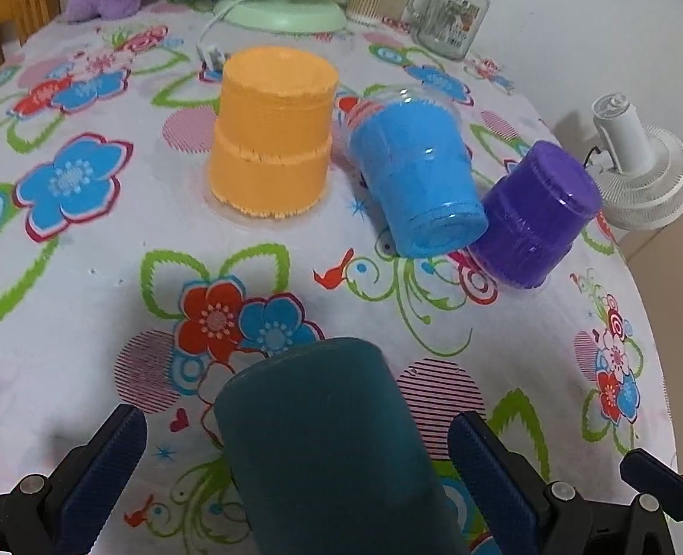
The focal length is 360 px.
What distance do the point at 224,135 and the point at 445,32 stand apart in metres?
0.411

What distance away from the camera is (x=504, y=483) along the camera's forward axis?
76mm

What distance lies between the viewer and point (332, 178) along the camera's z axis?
0.230 metres

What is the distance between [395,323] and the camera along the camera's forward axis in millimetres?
186

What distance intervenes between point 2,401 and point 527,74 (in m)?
0.874

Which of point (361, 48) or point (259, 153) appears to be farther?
point (361, 48)

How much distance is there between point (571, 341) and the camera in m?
0.217

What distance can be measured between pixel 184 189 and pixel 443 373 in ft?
0.584

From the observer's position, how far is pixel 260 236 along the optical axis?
0.631 ft

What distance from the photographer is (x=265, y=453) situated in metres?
0.095

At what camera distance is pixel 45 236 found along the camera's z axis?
0.156 metres

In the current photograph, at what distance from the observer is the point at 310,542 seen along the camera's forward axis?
0.261 ft

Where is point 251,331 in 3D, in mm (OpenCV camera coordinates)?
(-41, 25, 163)

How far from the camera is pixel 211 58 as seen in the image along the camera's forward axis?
26.7cm

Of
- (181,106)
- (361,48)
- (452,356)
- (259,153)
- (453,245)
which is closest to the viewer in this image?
(259,153)

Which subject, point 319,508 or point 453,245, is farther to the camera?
point 453,245

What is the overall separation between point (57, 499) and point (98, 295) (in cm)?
12.1

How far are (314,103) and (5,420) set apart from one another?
20.4 centimetres

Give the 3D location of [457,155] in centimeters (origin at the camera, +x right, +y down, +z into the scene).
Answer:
(6.5, -6.7, 18.4)

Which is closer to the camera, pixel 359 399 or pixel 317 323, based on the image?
pixel 359 399

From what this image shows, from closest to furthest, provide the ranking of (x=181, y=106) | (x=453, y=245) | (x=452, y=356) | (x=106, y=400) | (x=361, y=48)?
(x=106, y=400) < (x=452, y=356) < (x=453, y=245) < (x=181, y=106) < (x=361, y=48)

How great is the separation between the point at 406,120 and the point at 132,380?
0.607 ft

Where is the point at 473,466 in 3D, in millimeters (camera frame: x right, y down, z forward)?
(42, 55, 94)
